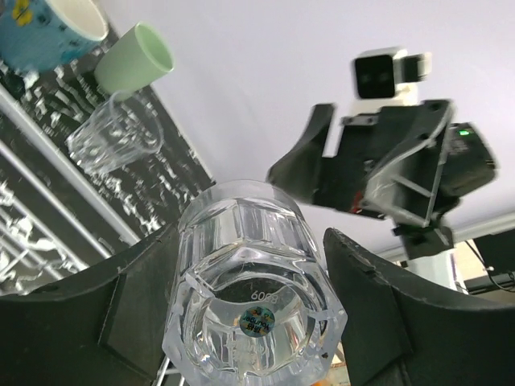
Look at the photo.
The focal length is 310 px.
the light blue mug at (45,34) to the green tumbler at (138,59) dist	13.4cm
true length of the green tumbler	12.1cm
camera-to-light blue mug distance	32.5cm
